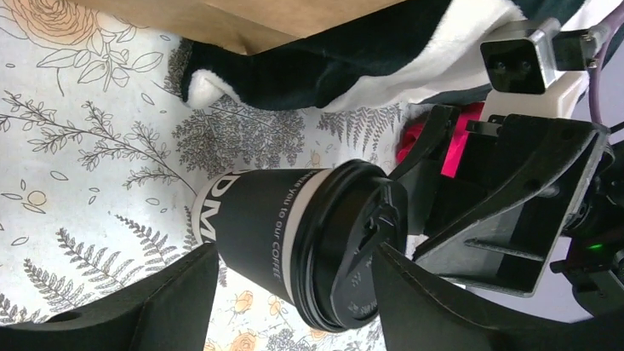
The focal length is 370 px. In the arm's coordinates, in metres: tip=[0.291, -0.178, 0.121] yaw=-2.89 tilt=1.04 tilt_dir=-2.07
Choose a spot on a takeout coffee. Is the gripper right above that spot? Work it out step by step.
Takeout coffee: at (295, 222)
Where the gripper would land: (156, 209)
Error right in the picture ≈ 0.017 m
Error up in the picture ≈ 0.004 m
Picture right, in the arm's axes = (cos(yaw), sin(yaw)) = (cos(-2.89), sin(-2.89)) = (-0.969, -0.249)
Picture up, in the arm's axes = (-sin(yaw), cos(yaw)) = (0.249, -0.969)
Move = error right × picture right + error up × picture up = 0.017 × (-0.969, -0.249) + 0.004 × (0.249, -0.969) = (-0.015, -0.008) m
Target = tip + move = (0.291, -0.178) + (-0.015, -0.008) = (0.276, -0.186) m
Length of the move = √((-0.015)² + (-0.008)²) = 0.017 m
Lined up (within 0.02 m)? 0.017 < 0.02, so yes
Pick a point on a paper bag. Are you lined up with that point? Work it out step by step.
Paper bag: at (248, 22)
Where the gripper would land: (156, 209)
Error right in the picture ≈ 0.021 m
Error up in the picture ≈ 0.099 m
Picture right, in the arm's axes = (cos(yaw), sin(yaw)) = (cos(-2.89), sin(-2.89)) = (-0.969, -0.249)
Picture up, in the arm's axes = (-sin(yaw), cos(yaw)) = (0.249, -0.969)
Move = error right × picture right + error up × picture up = 0.021 × (-0.969, -0.249) + 0.099 × (0.249, -0.969) = (0.004, -0.101) m
Target = tip + move = (0.291, -0.178) + (0.004, -0.101) = (0.295, -0.279) m
Length of the move = √(0.004² + (-0.101)²) = 0.101 m
Lined up (within 0.02 m)? 0.101 ≥ 0.02, so no
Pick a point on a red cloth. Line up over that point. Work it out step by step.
Red cloth: at (471, 112)
Where the gripper would land: (156, 209)
Error right in the picture ≈ 0.411 m
Error up in the picture ≈ 0.072 m
Picture right, in the arm's axes = (cos(yaw), sin(yaw)) = (cos(-2.89), sin(-2.89)) = (-0.969, -0.249)
Picture up, in the arm's axes = (-sin(yaw), cos(yaw)) = (0.249, -0.969)
Move = error right × picture right + error up × picture up = 0.411 × (-0.969, -0.249) + 0.072 × (0.249, -0.969) = (-0.380, -0.172) m
Target = tip + move = (0.291, -0.178) + (-0.380, -0.172) = (-0.089, -0.350) m
Length of the move = √((-0.380)² + (-0.172)²) = 0.417 m
Already lined up (within 0.02 m)? 0.417 ≥ 0.02, so no
